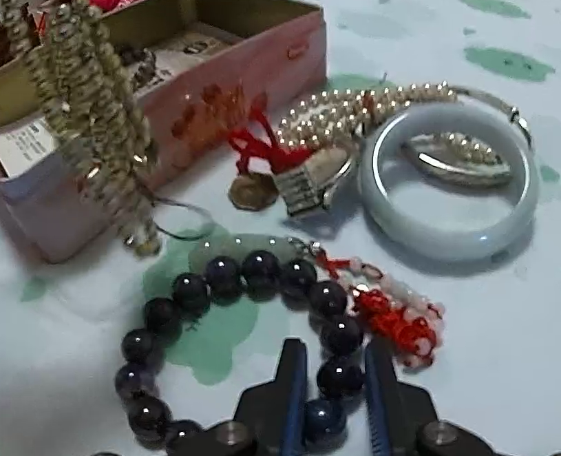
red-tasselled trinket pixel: column 274, row 162
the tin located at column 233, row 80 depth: 0.197 m
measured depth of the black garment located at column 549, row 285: black garment not found
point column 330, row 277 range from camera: 0.150 m
